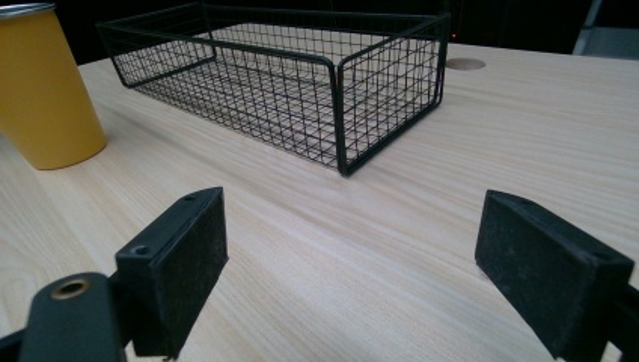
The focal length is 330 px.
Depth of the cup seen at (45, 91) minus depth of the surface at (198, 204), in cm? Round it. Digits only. 17
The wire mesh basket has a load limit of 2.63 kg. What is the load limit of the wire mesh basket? 2.63 kg
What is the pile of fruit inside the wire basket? There is no fruit in the wire basket; it looks empty.
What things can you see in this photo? A black wire basket and a yellow cup-like container sit on a light wood-grain table, with two dark gripper fingers in front.
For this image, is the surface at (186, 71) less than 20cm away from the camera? No.
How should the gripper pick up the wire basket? Open the jaws, grip the basket by its top rim, and lift it slowly while keeping it level.
